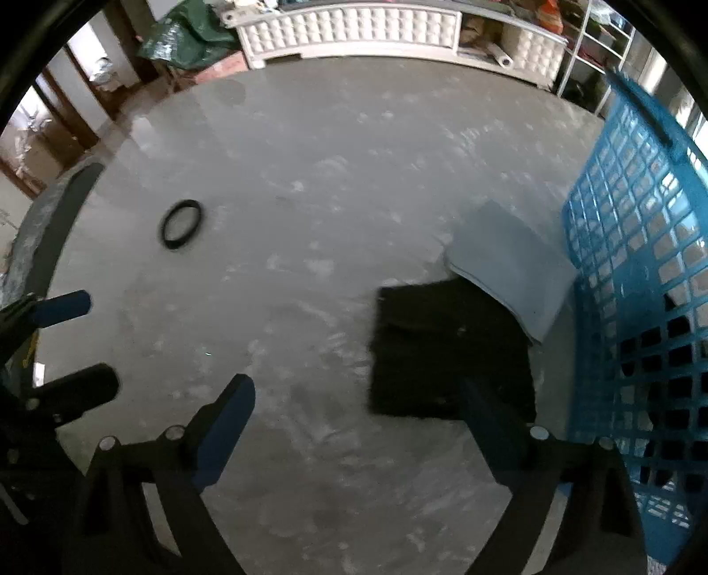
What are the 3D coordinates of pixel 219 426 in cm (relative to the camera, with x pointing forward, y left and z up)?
(7.4, 4.5, -4.1)

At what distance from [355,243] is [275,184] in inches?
3.07

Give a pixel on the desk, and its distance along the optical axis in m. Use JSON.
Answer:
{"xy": [310, 186], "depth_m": 0.171}

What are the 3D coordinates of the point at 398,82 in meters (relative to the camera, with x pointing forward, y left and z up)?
(0.215, -0.045, 0.231)

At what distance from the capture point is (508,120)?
191 mm

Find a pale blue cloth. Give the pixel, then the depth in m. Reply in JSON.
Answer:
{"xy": [509, 270], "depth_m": 0.135}

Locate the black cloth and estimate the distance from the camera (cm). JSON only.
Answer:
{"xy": [447, 350], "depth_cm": 12.6}

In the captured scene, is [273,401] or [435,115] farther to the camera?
[435,115]

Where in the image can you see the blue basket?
(642, 266)

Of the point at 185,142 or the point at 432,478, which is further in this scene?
the point at 185,142

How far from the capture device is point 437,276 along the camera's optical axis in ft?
0.473

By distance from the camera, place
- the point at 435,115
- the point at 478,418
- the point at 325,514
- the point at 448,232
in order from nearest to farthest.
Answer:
the point at 478,418 → the point at 325,514 → the point at 448,232 → the point at 435,115

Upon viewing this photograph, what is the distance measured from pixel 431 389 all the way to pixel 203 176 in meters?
0.233

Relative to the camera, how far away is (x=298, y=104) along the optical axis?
21.0 centimetres

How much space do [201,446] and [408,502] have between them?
104 millimetres

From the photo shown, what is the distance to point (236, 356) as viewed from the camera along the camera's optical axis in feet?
0.454

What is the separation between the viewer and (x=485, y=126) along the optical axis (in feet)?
0.611

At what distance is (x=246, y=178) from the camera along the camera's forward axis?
0.590ft

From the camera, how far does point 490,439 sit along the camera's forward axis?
0.244 ft

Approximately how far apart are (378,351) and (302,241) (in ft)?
0.256

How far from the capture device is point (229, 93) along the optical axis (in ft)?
0.787
